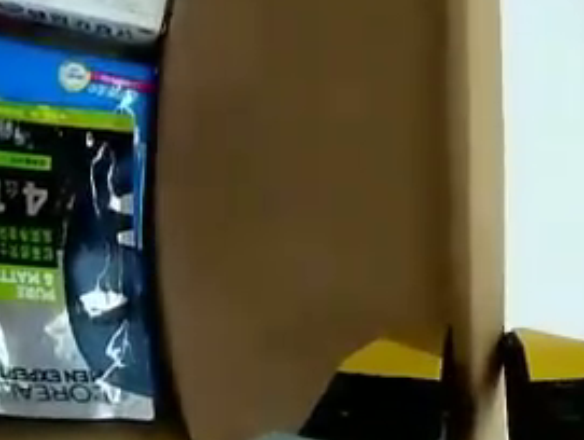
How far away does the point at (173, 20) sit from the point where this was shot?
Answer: Roughly 21.6 cm from the viewpoint.
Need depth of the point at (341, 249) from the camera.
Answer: I'd say 14.8 cm.
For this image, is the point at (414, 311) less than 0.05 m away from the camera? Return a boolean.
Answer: False
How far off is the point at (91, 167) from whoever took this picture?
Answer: I'd say 22.0 cm.
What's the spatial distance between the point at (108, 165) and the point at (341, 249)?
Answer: Roughly 14.0 cm.
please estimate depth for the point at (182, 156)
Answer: The point at (182, 156) sits about 20.8 cm away.
